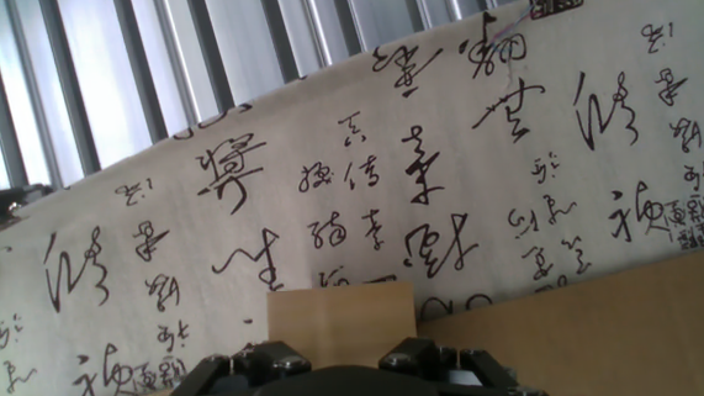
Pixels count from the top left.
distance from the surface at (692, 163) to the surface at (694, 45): 0.069m
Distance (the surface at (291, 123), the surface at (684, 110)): 0.226m
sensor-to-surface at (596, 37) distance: 0.318m
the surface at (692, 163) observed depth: 0.320m
